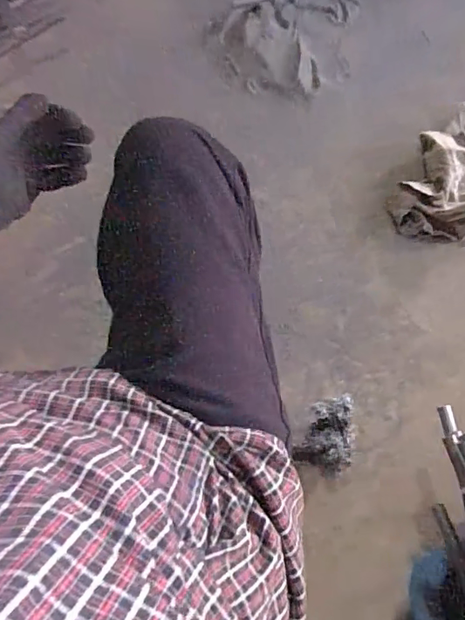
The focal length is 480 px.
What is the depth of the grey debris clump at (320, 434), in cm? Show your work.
Edge pixels: (329, 398), (328, 474)
Actual size ≈ 12.6 cm
Apparent size = √((329 - 328)² + (474 - 398)²) = 76 px
Depth = focal length · actual size / apparent size = 480 · 12.6 / 76 = 79.6 cm
